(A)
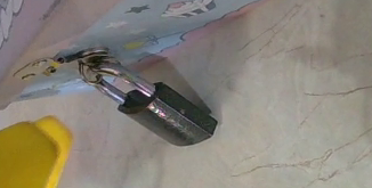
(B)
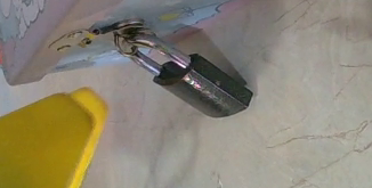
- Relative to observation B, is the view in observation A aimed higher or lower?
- higher
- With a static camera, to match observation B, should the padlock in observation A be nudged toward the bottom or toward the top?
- toward the top
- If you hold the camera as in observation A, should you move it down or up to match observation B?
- down
